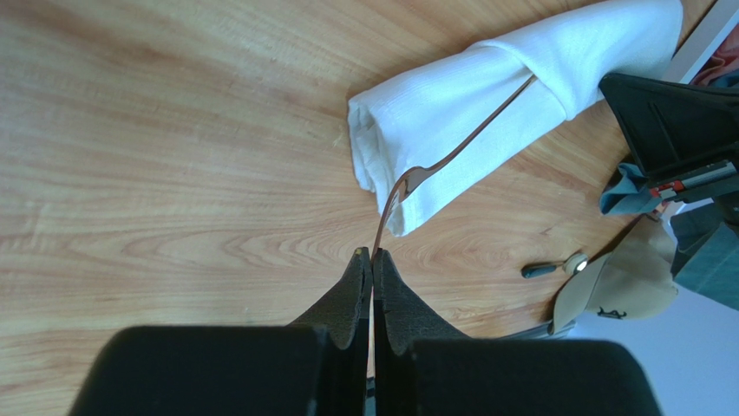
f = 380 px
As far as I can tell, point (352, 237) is 246 millimeters from the camera.
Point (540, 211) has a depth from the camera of 398 millimeters.
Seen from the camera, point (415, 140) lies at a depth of 190 millimeters.
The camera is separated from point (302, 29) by 151 millimeters.
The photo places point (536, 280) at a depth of 533 millimeters.
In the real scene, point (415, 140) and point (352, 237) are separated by 85 millimeters, point to point.
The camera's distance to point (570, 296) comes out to 639 millimeters.
